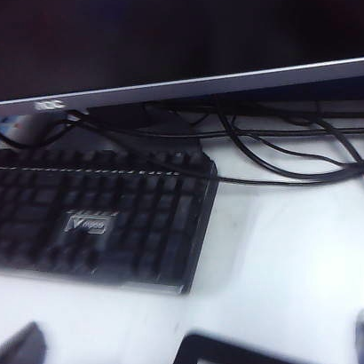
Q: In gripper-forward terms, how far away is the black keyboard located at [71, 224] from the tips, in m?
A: 0.241 metres
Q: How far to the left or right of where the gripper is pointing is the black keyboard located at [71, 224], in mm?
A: Left: 156 millimetres
